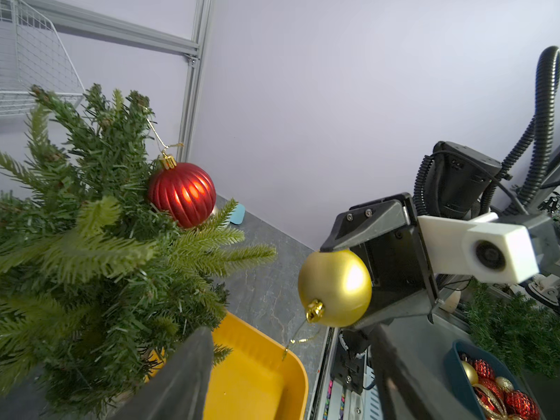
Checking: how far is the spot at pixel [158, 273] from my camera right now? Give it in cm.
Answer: 19.5 cm
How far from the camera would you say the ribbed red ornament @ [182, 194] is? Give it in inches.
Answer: 7.8 in
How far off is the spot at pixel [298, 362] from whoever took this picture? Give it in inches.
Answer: 16.8 in
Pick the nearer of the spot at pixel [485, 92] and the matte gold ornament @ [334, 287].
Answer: the matte gold ornament @ [334, 287]
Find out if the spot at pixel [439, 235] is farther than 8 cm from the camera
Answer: yes
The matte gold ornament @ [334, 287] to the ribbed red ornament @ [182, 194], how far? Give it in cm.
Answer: 13.8 cm
